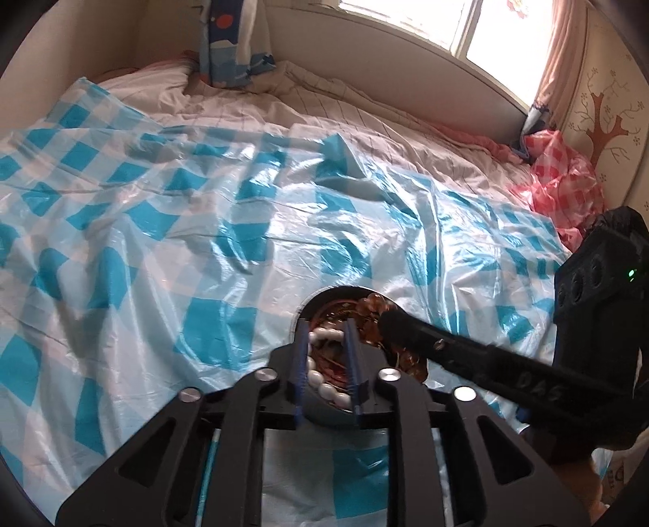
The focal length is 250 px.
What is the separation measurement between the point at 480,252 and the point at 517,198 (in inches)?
24.38

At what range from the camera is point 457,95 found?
81.2cm

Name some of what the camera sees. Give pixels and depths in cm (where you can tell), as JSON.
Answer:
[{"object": "red-checked bag", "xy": [564, 190]}, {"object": "white bead string", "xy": [325, 381]}, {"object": "window", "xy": [446, 24]}, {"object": "blue-checked plastic sheet", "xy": [170, 210], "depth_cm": 25.2}]

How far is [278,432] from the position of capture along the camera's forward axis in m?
0.132

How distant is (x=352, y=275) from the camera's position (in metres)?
0.254

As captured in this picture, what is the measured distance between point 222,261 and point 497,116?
54.41 inches

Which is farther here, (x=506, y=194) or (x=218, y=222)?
(x=506, y=194)

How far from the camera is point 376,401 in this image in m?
0.070

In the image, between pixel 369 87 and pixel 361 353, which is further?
pixel 369 87

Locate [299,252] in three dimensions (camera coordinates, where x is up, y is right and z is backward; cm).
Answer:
(1.1, -2.3, -25.3)

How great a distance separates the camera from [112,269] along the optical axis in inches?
5.62

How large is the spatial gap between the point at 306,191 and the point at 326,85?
0.670 metres

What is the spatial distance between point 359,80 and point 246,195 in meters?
0.816

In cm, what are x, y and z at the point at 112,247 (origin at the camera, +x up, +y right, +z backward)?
(1.3, -17.4, -15.3)

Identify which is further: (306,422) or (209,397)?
(306,422)

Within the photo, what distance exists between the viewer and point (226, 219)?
26.1 cm

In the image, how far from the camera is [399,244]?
0.310 m

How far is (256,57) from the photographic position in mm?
623
